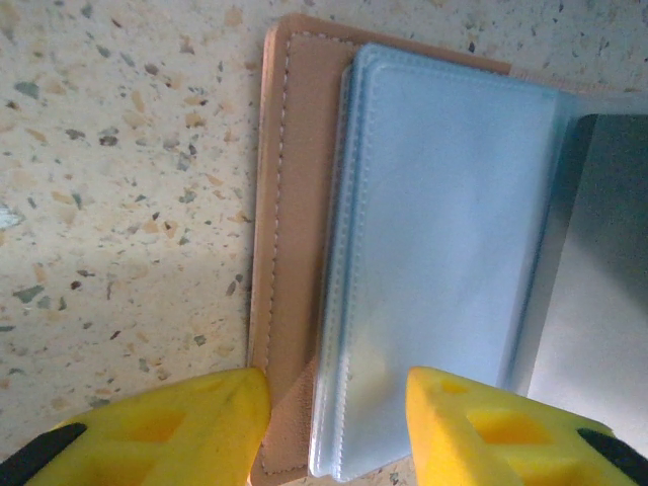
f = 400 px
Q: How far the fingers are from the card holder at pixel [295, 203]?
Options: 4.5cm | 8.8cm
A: 4.5cm
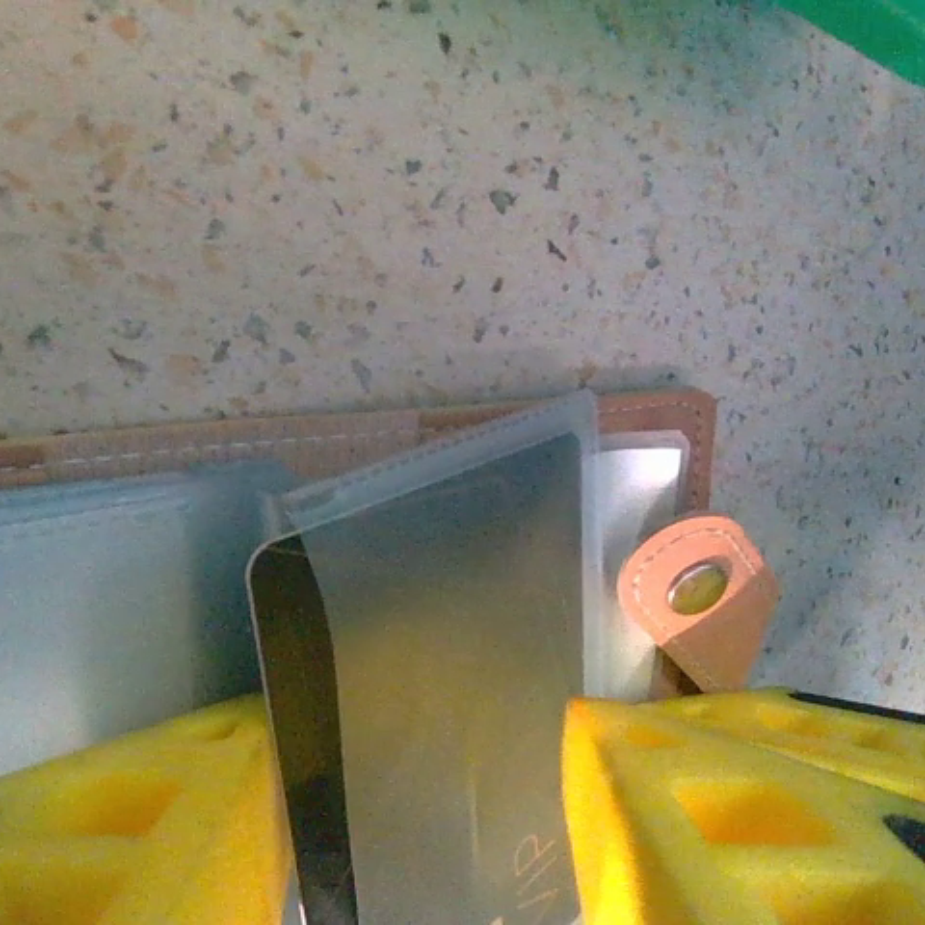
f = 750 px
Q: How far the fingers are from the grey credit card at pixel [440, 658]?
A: 1.0cm.
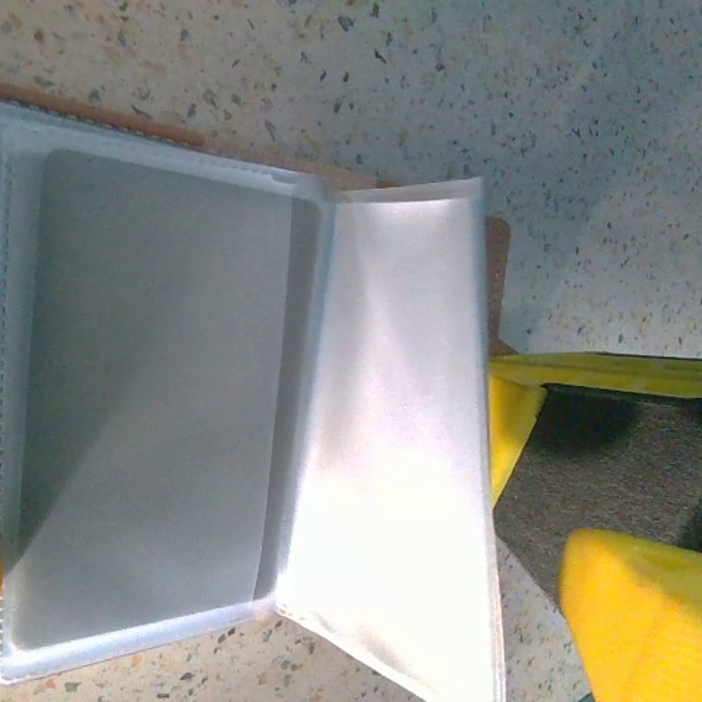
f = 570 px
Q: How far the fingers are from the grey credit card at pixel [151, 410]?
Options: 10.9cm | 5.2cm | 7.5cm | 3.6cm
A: 3.6cm
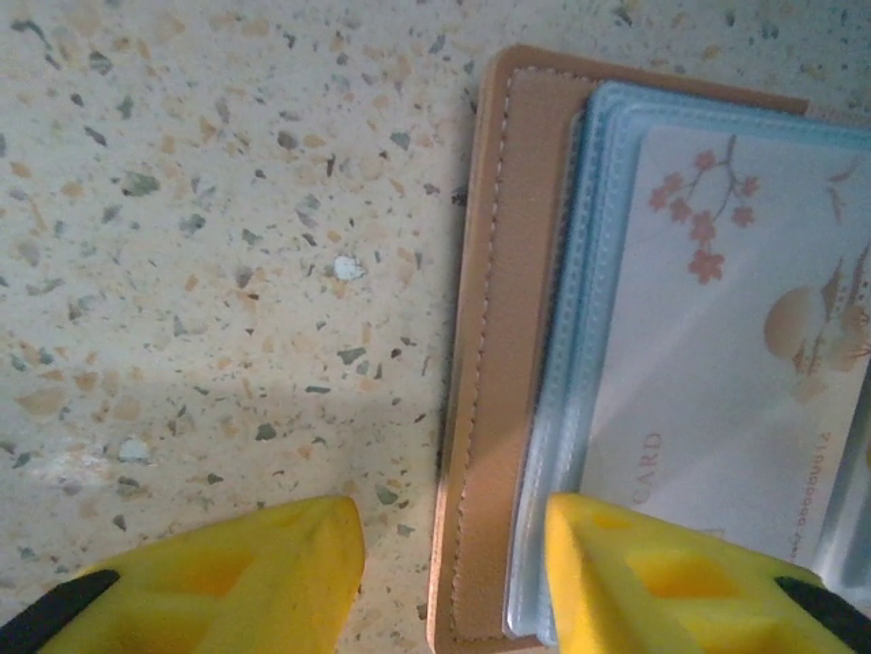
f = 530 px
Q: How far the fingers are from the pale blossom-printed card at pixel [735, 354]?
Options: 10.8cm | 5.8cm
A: 5.8cm
